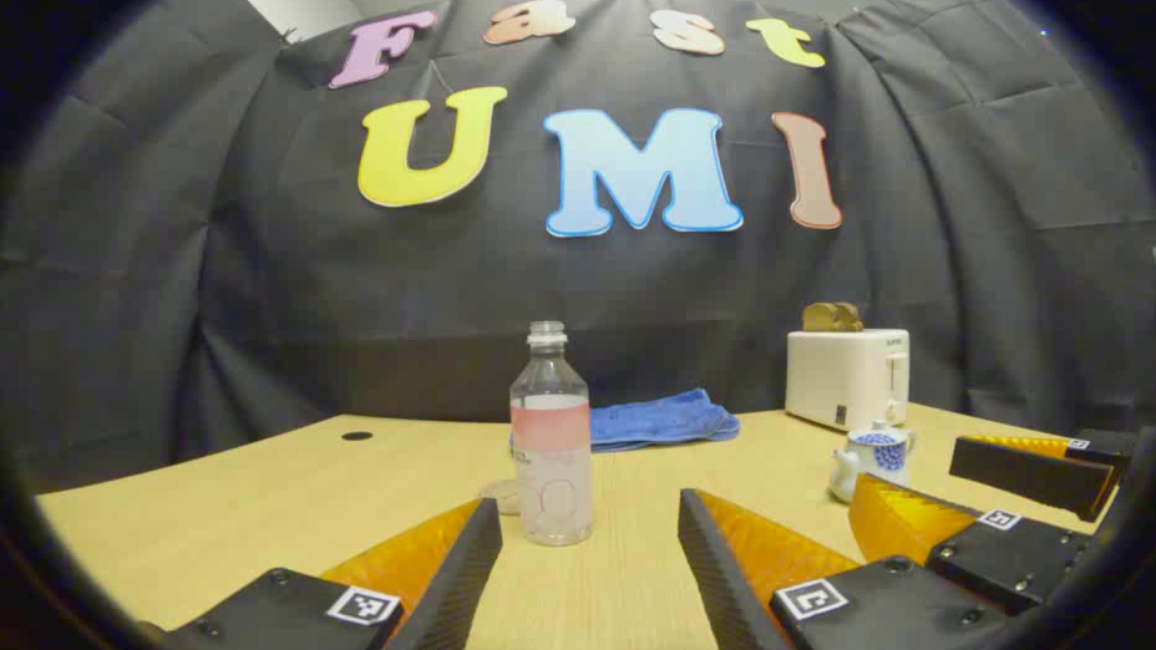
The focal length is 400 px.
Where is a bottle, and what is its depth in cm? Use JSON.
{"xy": [552, 436], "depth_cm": 28.8}
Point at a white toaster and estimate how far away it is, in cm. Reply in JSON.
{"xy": [845, 365], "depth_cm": 50.2}
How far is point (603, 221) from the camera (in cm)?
72.8
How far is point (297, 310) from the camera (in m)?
0.725
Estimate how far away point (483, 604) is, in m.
0.214
